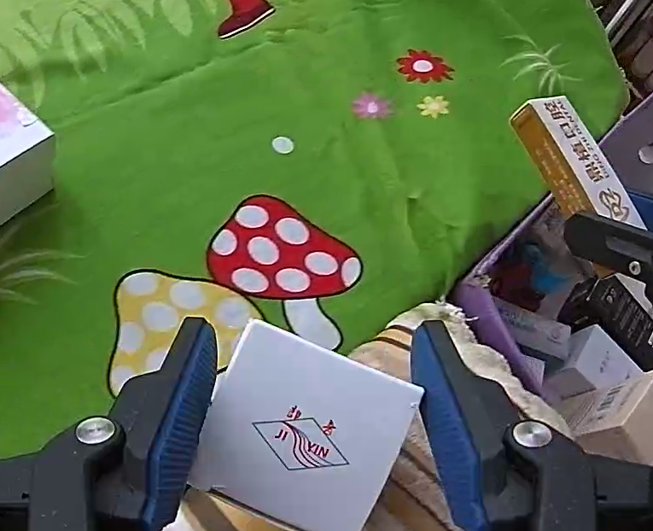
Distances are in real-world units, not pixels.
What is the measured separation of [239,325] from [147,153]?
8.9 cm

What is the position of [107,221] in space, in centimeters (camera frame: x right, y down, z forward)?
(-9.1, -1.7, 20.7)

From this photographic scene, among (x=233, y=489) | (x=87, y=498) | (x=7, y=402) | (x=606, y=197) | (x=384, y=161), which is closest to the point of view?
(x=87, y=498)

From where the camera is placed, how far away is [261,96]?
0.825ft

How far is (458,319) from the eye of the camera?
227 mm

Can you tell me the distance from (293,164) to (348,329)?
8.1cm

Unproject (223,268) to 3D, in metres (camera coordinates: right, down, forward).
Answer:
(-0.042, 0.002, 0.213)

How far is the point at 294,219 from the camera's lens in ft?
0.752

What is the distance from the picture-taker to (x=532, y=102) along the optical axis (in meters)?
0.197

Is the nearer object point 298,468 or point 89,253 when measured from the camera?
point 298,468

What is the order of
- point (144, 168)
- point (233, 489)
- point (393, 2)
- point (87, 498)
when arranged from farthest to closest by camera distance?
point (393, 2) → point (144, 168) → point (233, 489) → point (87, 498)

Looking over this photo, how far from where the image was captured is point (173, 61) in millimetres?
247

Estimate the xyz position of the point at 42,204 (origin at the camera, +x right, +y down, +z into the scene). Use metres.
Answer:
(-0.121, -0.023, 0.201)

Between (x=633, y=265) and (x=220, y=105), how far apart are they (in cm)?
19.6

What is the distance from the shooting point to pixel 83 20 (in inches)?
9.63

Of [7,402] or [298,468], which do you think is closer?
[298,468]

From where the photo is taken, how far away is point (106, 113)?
0.743 ft

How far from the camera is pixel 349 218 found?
0.235m

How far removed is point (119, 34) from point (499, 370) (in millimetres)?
247

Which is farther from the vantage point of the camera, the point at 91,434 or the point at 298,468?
the point at 298,468

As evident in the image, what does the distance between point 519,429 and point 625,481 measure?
22 mm

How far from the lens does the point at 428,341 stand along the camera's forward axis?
115 mm

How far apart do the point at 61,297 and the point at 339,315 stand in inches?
4.44
